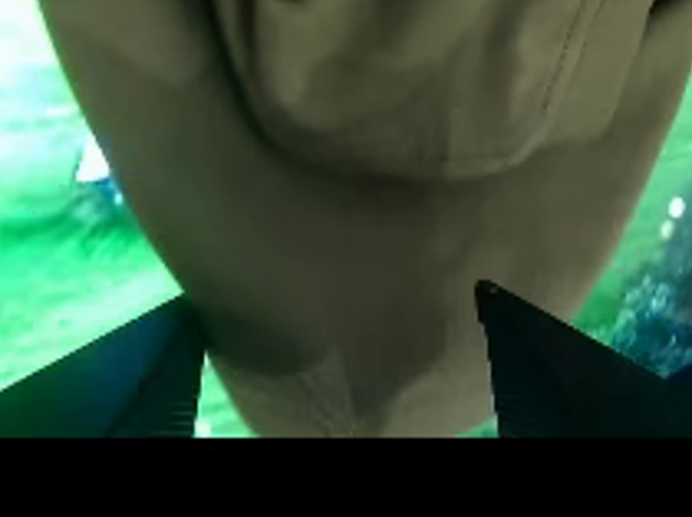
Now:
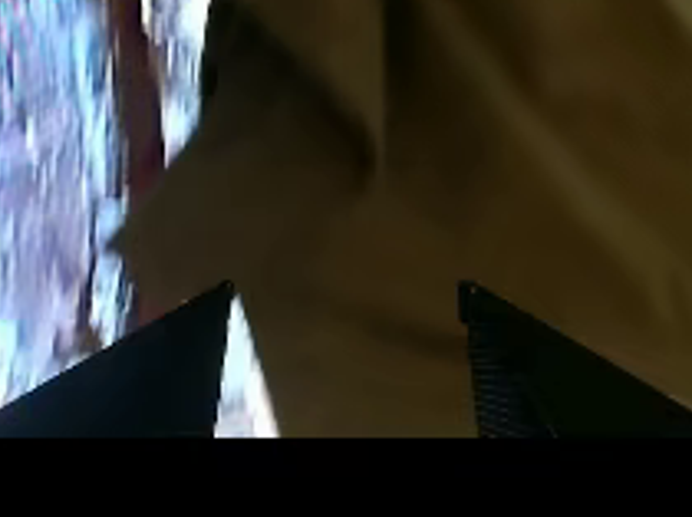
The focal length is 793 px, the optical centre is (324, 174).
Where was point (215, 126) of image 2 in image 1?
out of view
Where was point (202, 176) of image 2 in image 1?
out of view
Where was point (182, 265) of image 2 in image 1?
out of view
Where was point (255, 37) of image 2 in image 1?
out of view
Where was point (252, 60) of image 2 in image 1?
out of view
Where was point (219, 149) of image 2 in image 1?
out of view
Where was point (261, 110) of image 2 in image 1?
out of view
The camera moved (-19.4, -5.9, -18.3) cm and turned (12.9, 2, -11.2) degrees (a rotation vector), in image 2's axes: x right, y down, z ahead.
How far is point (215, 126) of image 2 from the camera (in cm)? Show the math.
In image 1: out of view, so can't triangulate
Depth ≈ 25.4 cm
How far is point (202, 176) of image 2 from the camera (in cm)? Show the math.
In image 1: out of view, so can't triangulate
Depth ≈ 25.2 cm
